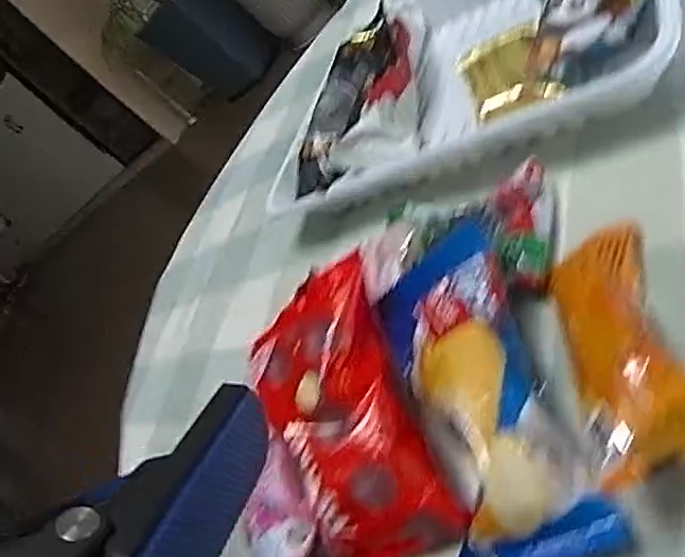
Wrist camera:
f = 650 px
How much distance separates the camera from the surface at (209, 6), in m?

2.338

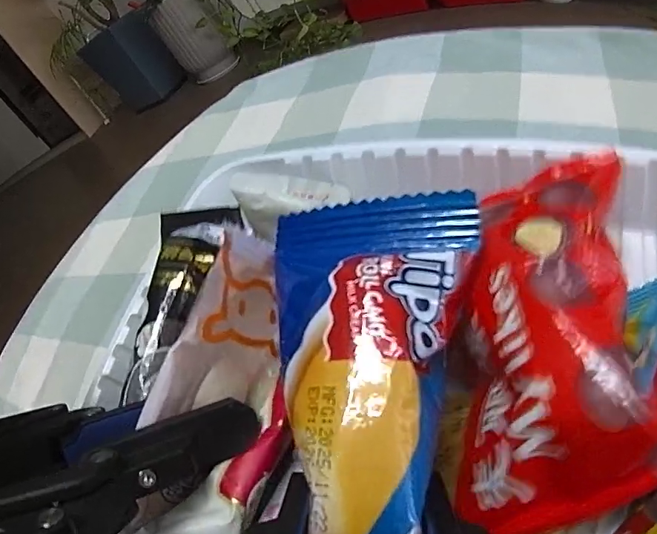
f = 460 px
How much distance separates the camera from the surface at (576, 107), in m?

0.205

